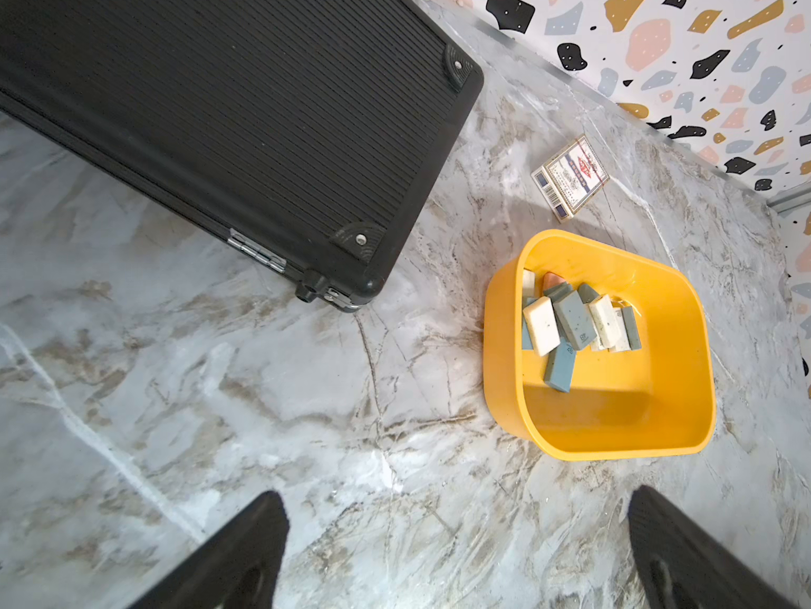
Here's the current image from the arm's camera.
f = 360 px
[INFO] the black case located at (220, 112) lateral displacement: left: 12.5 cm
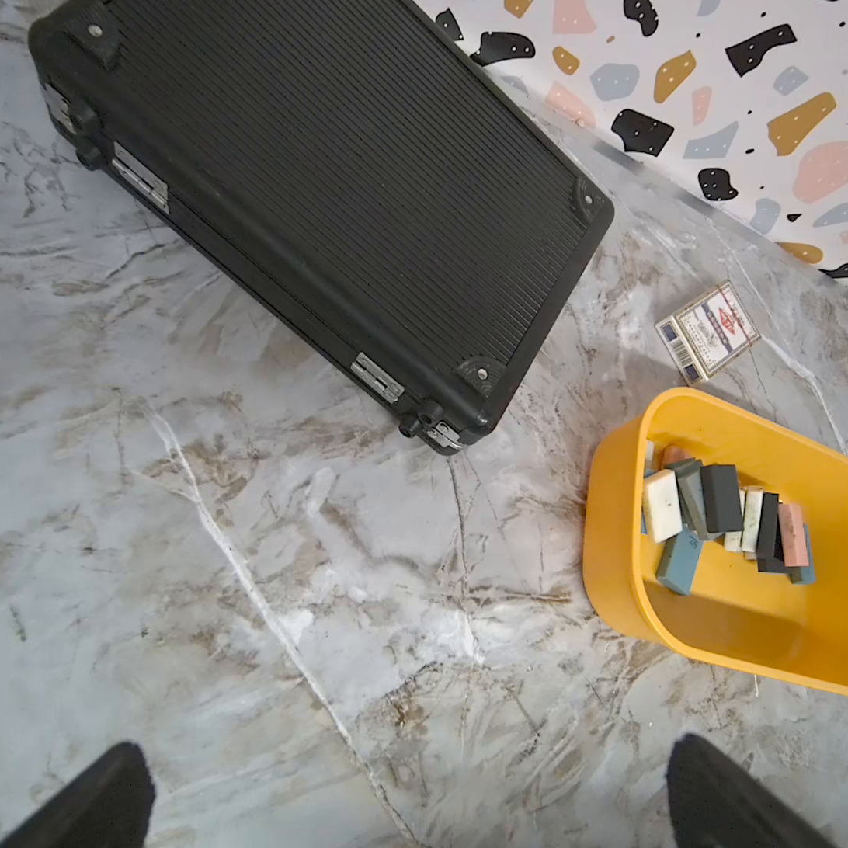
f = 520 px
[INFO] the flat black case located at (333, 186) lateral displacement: left: 4.2 cm
